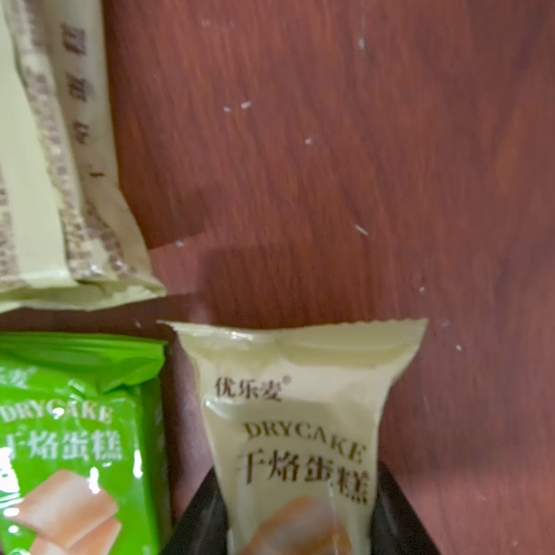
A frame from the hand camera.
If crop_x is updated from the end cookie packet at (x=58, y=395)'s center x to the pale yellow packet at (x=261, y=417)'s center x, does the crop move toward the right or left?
right

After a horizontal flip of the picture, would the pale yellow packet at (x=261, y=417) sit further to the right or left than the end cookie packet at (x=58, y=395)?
left

